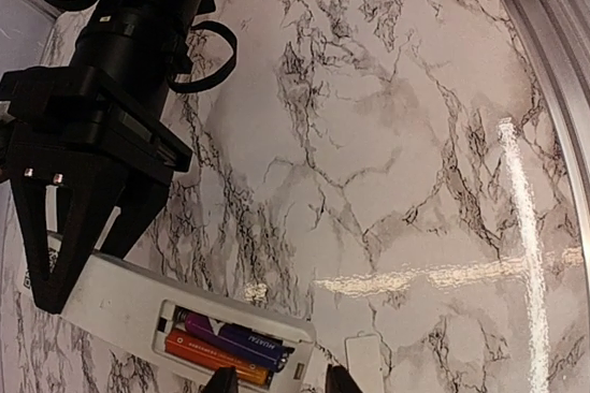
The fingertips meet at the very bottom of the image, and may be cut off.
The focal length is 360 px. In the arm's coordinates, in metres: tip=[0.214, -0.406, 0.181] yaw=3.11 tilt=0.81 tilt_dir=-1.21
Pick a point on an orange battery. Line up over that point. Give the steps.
Orange battery: pixel (186, 347)
Where the gripper would land: (372, 335)
Gap right in the picture ≈ -0.049 m
Gap up in the picture ≈ 0.006 m (as if seen from straight overhead; perspective puts the point's pixel below the landing spot)
Picture right, in the arm's axes = (cos(yaw), sin(yaw)) = (cos(3.11), sin(3.11)) = (-1.000, 0.032)
Picture up, in the arm's axes = (-sin(yaw), cos(yaw)) = (-0.032, -1.000)
Move = gap right × picture right + gap up × picture up = -0.049 × (-1.000, 0.032) + 0.006 × (-0.032, -1.000) = (0.049, -0.008) m
Goal = tip + move = (0.214, -0.406) + (0.049, -0.008) = (0.263, -0.414) m
Length of the move = √(0.049² + (-0.008)²) = 0.050 m
Lined up to begin with (within 0.02 m)? 0.050 ≥ 0.02, so no
